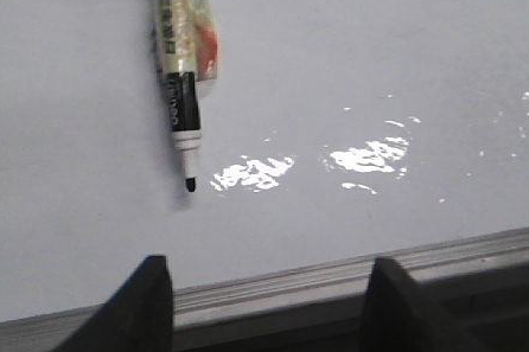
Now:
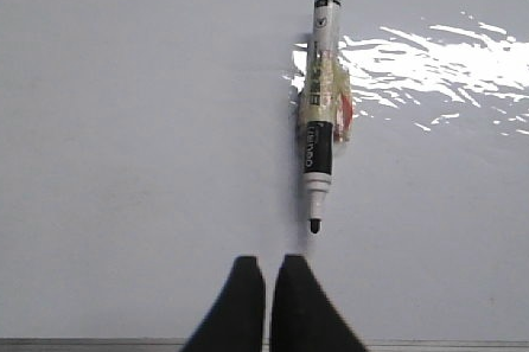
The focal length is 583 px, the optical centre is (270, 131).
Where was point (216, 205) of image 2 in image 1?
[80, 172]
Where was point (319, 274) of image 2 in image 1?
[202, 224]
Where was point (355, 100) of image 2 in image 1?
[217, 25]
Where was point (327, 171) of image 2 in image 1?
[196, 127]
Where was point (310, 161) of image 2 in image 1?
[175, 119]
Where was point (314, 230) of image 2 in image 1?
[191, 189]
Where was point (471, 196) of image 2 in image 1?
[347, 116]
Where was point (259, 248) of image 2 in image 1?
[137, 209]
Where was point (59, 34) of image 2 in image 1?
out of view
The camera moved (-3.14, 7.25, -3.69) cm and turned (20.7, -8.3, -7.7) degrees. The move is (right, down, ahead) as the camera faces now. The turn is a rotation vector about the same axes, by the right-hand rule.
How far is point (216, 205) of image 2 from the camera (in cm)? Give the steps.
In image 1: (80, 172)
Lens distortion: small
Corrected for the turn = (80, 172) rotated by (-20.7, 8.3, 7.7) degrees = (140, 370)
Disparity in y = 370 - 205 = 165 px
Pixels from centre = 370 - 131 = 239 px
Depth = (focal length * move down - pixels from centre * move ahead) / disparity = (583 * 7.25 - 239 * (-3.69)) / 165 = (4226.75 - (-881.91)) / 165 = 5108.66 / 165 = 31.0 cm
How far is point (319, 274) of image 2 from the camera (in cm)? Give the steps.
In image 1: (202, 224)
Lens distortion: small
Corrected for the turn = (202, 224) rotated by (-20.7, 8.3, 7.7) degrees = (255, 456)
Disparity in y = 456 - 274 = 182 px
Pixels from centre = 456 - 131 = 325 px
Depth = (focal length * move down - pixels from centre * move ahead) / disparity = (583 * 7.25 - 325 * (-3.69)) / 182 = (4226.75 - (-1199.25)) / 182 = 5426 / 182 = 29.8 cm
